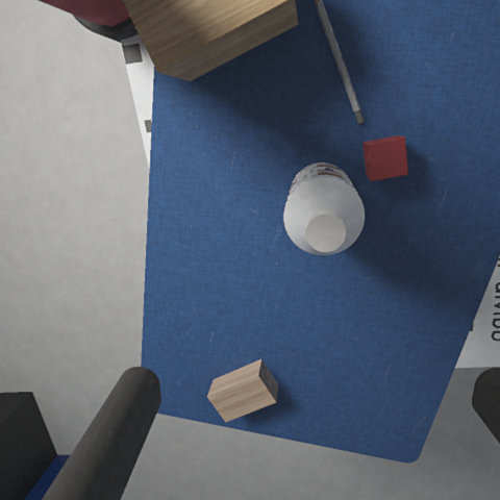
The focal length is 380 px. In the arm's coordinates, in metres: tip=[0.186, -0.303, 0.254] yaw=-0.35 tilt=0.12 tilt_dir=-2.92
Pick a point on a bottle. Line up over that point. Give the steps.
Bottle: pixel (324, 205)
Where the gripper would land: (314, 241)
Error right in the picture ≈ 0.007 m
Error up in the picture ≈ 0.024 m
Picture right, in the arm's axes = (cos(yaw), sin(yaw)) = (cos(-0.35), sin(-0.35)) = (0.939, -0.343)
Picture up, in the arm's axes = (-sin(yaw), cos(yaw)) = (0.343, 0.939)
Move = error right × picture right + error up × picture up = 0.007 × (0.939, -0.343) + 0.024 × (0.343, 0.939) = (0.015, 0.020) m
Target = tip + move = (0.186, -0.303) + (0.015, 0.020) = (0.201, -0.283) m
Length of the move = √(0.015² + 0.020²) = 0.025 m
Lined up to begin with (within 0.02 m)? 0.025 ≥ 0.02, so no
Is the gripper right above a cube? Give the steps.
Cube: pixel (385, 157)
Where the gripper would land: (314, 241)
Error right in the picture ≈ 0.069 m
Error up in the picture ≈ 0.052 m
Picture right, in the arm's axes = (cos(yaw), sin(yaw)) = (cos(-0.35), sin(-0.35)) = (0.939, -0.343)
Picture up, in the arm's axes = (-sin(yaw), cos(yaw)) = (0.343, 0.939)
Move = error right × picture right + error up × picture up = 0.069 × (0.939, -0.343) + 0.052 × (0.343, 0.939) = (0.083, 0.025) m
Target = tip + move = (0.186, -0.303) + (0.083, 0.025) = (0.269, -0.278) m
Length of the move = √(0.083² + 0.025²) = 0.087 m
Lined up (within 0.02 m)? 0.087 ≥ 0.02, so no
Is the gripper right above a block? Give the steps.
Block: pixel (205, 30)
Where the gripper would land: (314, 241)
Error right in the picture ≈ -0.092 m
Error up in the picture ≈ 0.153 m
Picture right, in the arm's axes = (cos(yaw), sin(yaw)) = (cos(-0.35), sin(-0.35)) = (0.939, -0.343)
Picture up, in the arm's axes = (-sin(yaw), cos(yaw)) = (0.343, 0.939)
Move = error right × picture right + error up × picture up = -0.092 × (0.939, -0.343) + 0.153 × (0.343, 0.939) = (-0.034, 0.175) m
Target = tip + move = (0.186, -0.303) + (-0.034, 0.175) = (0.152, -0.128) m
Length of the move = √((-0.034)² + 0.175²) = 0.178 m
Lined up (within 0.02 m)? 0.178 ≥ 0.02, so no
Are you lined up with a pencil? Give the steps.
Pencil: pixel (340, 60)
Where the gripper would land: (314, 241)
Error right in the picture ≈ 0.021 m
Error up in the picture ≈ 0.142 m
Picture right, in the arm's axes = (cos(yaw), sin(yaw)) = (cos(-0.35), sin(-0.35)) = (0.939, -0.343)
Picture up, in the arm's axes = (-sin(yaw), cos(yaw)) = (0.343, 0.939)
Move = error right × picture right + error up × picture up = 0.021 × (0.939, -0.343) + 0.142 × (0.343, 0.939) = (0.068, 0.126) m
Target = tip + move = (0.186, -0.303) + (0.068, 0.126) = (0.254, -0.177) m
Length of the move = √(0.068² + 0.126²) = 0.143 m
Lined up (within 0.02 m)? 0.143 ≥ 0.02, so no
